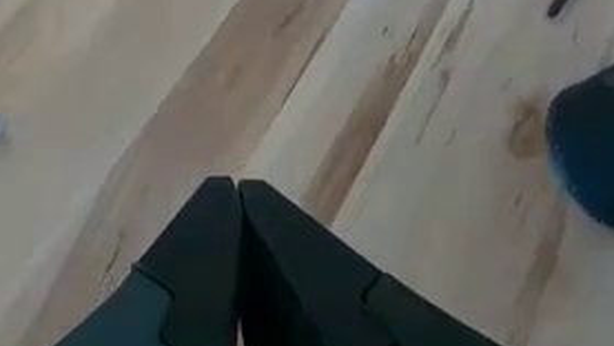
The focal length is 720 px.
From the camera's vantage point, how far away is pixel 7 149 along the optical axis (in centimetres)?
25.9

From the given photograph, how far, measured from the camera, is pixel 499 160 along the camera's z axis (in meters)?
0.363

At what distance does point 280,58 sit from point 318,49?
0.070ft

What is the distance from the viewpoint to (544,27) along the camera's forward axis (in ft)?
1.342

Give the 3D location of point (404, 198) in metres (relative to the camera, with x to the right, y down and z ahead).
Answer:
(0.041, 0.010, 0.331)

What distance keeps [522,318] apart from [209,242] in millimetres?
279

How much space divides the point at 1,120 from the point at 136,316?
0.223m

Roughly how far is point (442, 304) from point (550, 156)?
0.104m

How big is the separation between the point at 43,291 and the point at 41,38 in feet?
0.337

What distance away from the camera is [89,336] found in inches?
2.38

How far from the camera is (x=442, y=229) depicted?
13.18 inches

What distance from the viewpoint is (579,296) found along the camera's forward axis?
355mm

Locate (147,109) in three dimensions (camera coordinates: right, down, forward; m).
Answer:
(-0.066, -0.026, 0.290)

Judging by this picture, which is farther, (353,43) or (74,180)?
(353,43)

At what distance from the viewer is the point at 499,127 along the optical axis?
370mm

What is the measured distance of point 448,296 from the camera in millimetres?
324

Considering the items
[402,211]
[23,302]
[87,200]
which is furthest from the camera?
[402,211]

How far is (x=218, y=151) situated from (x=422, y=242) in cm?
9.8

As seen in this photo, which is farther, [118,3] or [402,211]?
[402,211]

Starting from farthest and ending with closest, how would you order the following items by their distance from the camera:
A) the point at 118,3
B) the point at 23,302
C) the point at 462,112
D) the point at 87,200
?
1. the point at 462,112
2. the point at 118,3
3. the point at 87,200
4. the point at 23,302

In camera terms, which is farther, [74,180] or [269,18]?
[269,18]

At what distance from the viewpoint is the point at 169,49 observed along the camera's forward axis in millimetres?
304

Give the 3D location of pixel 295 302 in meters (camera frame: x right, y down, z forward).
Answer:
(-0.001, 0.013, 0.074)
